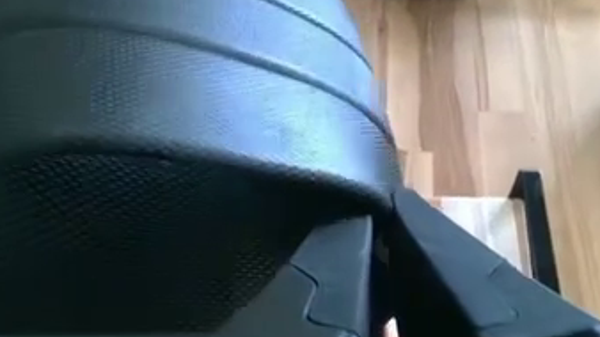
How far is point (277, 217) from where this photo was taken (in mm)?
97

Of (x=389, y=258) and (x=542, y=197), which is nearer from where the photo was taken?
(x=389, y=258)

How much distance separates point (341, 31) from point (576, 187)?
453 millimetres

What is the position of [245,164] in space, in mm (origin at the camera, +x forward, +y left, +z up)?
(93, 9, 1)

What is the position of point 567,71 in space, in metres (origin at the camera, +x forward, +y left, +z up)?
(0.568, -0.273, 0.098)

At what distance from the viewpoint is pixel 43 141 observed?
0.284ft

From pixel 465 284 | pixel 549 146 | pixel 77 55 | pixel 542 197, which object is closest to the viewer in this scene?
pixel 465 284

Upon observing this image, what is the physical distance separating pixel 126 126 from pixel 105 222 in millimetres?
16

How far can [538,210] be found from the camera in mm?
338

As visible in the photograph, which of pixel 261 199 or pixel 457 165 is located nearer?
pixel 261 199

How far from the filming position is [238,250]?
0.099m

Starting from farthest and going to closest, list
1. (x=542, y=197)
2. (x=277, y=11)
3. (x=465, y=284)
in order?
(x=542, y=197)
(x=277, y=11)
(x=465, y=284)

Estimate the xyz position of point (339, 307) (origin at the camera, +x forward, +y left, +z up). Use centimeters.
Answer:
(6.4, -0.4, -1.5)

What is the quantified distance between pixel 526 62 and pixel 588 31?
0.085 m

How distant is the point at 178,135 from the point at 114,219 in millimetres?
17

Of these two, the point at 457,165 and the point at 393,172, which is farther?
the point at 457,165

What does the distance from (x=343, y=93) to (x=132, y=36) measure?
4.1 centimetres

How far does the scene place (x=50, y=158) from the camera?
0.287 ft

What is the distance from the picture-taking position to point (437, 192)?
0.518 metres

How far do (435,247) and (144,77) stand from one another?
0.172 feet

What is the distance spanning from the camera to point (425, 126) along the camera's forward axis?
55.2 centimetres

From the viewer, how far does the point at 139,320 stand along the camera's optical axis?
10.2 cm

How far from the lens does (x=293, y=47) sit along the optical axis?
0.363ft
